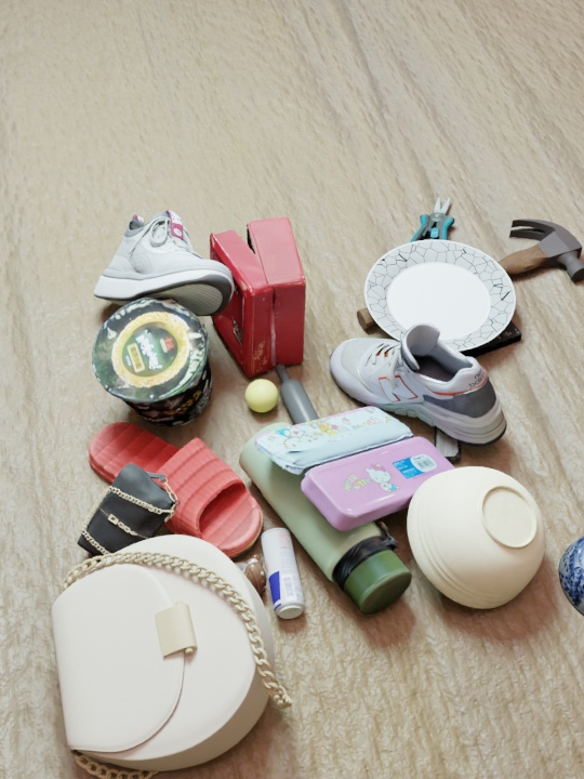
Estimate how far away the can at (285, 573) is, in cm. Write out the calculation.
Opposite edges: (271, 528), (291, 619)
Physical size across the view ≈ 9.9 cm
Size in the image = √((291 − 271)² + (619 − 528)²) = 93 px
Focal length ≈ 990 px
Distance = focal length × physical size ÷ size in the image = 990 × 9.9 ÷ 93 = 105.4 cm
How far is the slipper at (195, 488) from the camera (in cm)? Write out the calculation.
Opposite edges: (106, 426), (255, 539)
Physical size across the view ≈ 21.2 cm
Size in the image = √((255 − 106)² + (539 − 426)²) = 187 px
Distance = focal length × physical size ÷ size in the image = 990 × 21.2 ÷ 187 = 112.2 cm
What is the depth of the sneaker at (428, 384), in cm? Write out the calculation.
Opposite edges: (330, 354), (506, 423)
Physical size across the view ≈ 22.0 cm
Size in the image = √((506 − 330)² + (423 − 354)²) = 189 px
Distance = focal length × physical size ÷ size in the image = 990 × 22.0 ÷ 189 = 115.2 cm
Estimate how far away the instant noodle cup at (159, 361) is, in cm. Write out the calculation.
Opposite edges: (151, 297), (151, 422)
Physical size across the view ≈ 14.8 cm
Size in the image = 422 − 297 = 125 px
Distance = focal length × physical size ÷ size in the image = 990 × 14.8 ÷ 125 = 117.2 cm
